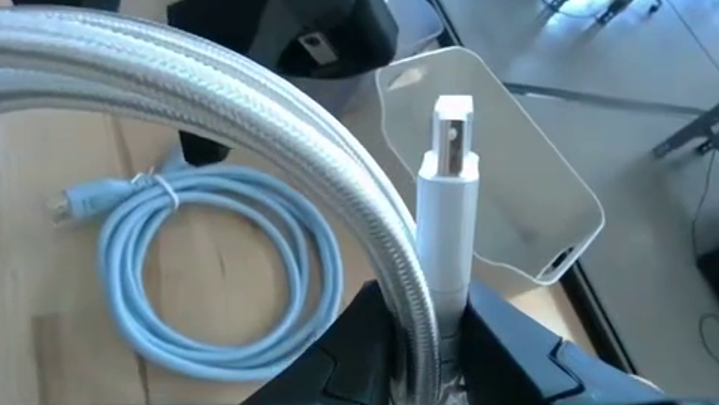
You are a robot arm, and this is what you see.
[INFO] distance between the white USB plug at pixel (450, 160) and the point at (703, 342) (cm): 246
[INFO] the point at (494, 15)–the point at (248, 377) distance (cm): 275
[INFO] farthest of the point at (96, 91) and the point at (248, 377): point at (248, 377)
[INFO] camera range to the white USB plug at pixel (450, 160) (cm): 8
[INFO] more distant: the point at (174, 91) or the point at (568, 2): point at (568, 2)
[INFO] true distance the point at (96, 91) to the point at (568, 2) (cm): 370
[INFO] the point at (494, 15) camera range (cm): 265
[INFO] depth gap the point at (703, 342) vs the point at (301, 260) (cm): 164
